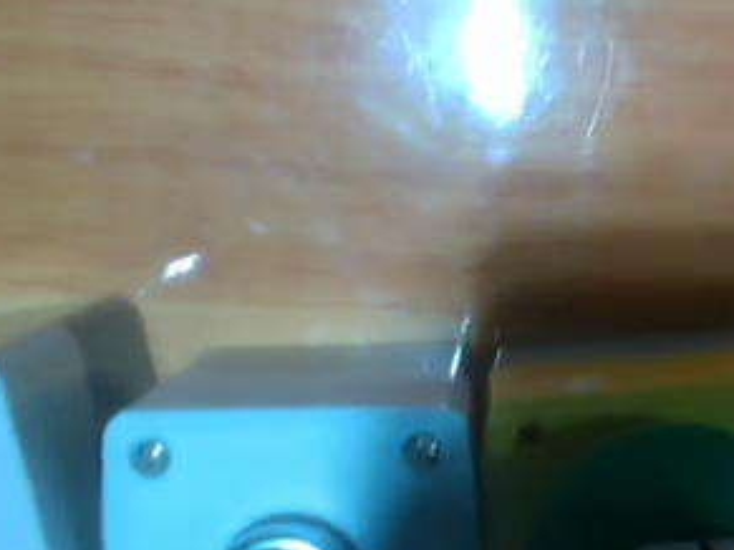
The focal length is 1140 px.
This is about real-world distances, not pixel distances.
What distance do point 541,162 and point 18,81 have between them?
0.425 feet

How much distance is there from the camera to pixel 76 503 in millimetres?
236

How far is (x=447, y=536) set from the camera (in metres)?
0.223

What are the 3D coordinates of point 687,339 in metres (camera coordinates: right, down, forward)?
(0.078, 0.016, 0.273)

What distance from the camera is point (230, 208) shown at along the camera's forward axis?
29.4 cm

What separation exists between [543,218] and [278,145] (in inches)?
2.70

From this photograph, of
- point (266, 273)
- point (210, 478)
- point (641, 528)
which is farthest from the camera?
point (266, 273)

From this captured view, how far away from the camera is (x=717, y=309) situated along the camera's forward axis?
0.284 m

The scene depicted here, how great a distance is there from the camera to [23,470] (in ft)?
0.723

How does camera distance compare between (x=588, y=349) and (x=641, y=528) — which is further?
(x=588, y=349)

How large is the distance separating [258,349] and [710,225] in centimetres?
11.9

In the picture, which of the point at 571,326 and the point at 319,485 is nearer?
the point at 319,485

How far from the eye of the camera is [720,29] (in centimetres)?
27.5

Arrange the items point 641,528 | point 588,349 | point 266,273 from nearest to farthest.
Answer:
1. point 641,528
2. point 588,349
3. point 266,273

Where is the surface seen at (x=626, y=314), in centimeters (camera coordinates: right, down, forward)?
(6.6, 1.0, 28.6)

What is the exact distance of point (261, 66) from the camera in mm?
289

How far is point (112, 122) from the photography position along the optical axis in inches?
11.58

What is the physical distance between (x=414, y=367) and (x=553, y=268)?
48 mm

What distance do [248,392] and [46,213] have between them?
88 mm

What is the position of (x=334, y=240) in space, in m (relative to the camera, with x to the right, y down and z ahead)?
(-0.008, -0.009, 0.292)

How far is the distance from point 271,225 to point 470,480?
0.099 meters

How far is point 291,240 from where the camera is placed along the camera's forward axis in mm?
293

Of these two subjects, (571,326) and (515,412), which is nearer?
(515,412)
